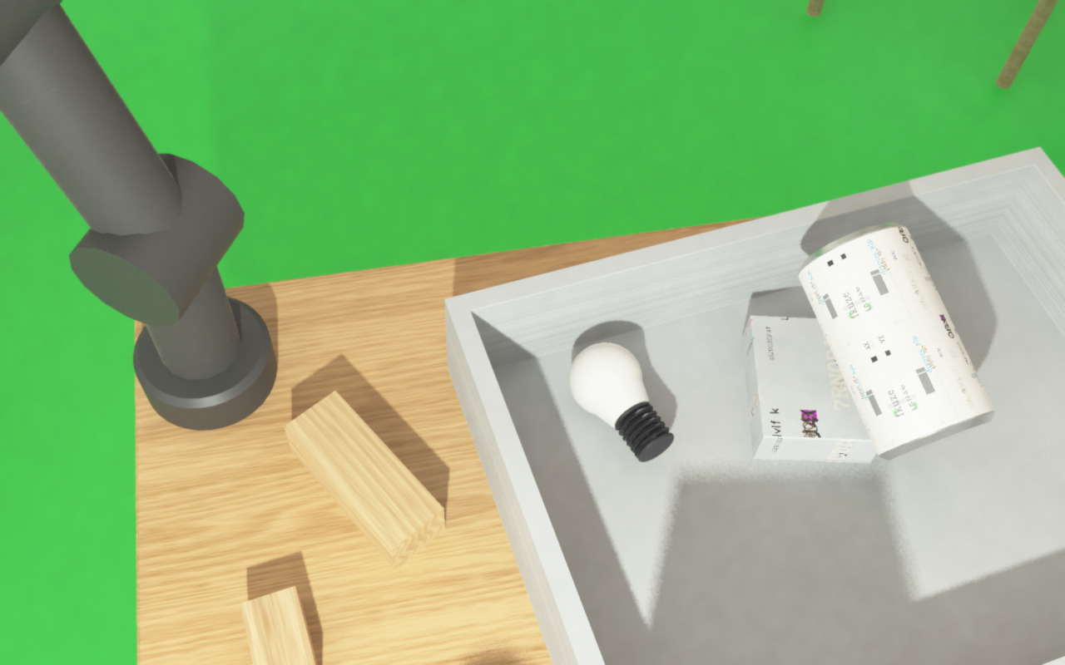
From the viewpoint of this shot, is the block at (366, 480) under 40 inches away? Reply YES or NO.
YES
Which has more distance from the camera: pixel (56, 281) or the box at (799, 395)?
Of the box at (799, 395) and pixel (56, 281), the one farther from the camera is pixel (56, 281).
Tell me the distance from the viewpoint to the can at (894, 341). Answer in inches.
The can at (894, 341) is at a depth of 23.4 inches.
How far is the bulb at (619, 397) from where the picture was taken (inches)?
The z-distance from the camera to the bulb at (619, 397) is 25.1 inches.
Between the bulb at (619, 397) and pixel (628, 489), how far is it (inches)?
distance from pixel (628, 489) to the bulb at (619, 397) is roughly 2.2 inches
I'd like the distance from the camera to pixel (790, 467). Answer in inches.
Measured from the camera, pixel (790, 467) is 25.9 inches away.
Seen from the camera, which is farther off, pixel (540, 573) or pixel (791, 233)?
As for pixel (540, 573) and pixel (791, 233), the farther away is pixel (791, 233).
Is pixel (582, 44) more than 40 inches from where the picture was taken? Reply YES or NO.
YES
